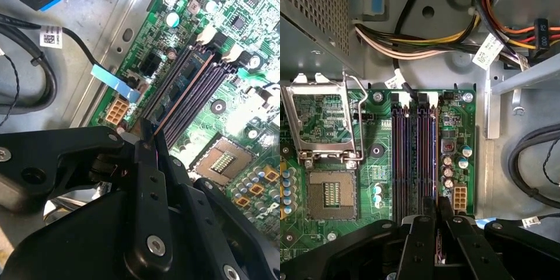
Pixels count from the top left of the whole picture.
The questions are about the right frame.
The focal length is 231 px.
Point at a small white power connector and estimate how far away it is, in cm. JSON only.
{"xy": [459, 198], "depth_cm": 18.0}
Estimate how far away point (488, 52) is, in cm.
15.7
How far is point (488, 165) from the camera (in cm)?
20.2
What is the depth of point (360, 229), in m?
0.104
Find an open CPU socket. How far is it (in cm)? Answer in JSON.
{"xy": [331, 195], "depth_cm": 19.0}
